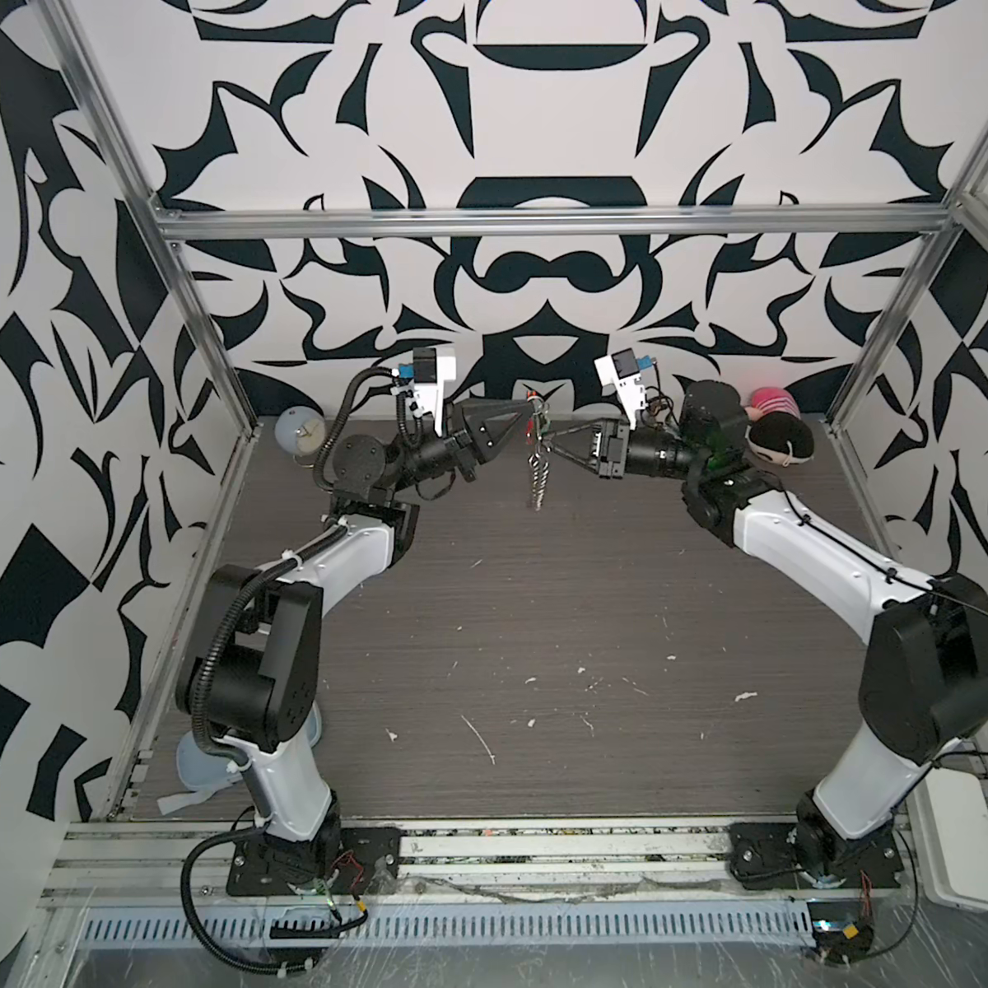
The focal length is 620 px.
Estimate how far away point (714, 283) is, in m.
1.07
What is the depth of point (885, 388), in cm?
115.3
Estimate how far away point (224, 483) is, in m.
1.21
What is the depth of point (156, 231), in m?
0.95
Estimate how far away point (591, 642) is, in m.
0.94
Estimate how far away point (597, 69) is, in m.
0.82
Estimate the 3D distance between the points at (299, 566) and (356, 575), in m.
0.10
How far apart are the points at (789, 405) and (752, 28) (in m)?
0.62
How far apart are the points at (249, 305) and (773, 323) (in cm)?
93.7
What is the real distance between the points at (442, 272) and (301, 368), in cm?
34.4
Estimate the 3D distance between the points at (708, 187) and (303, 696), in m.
0.88
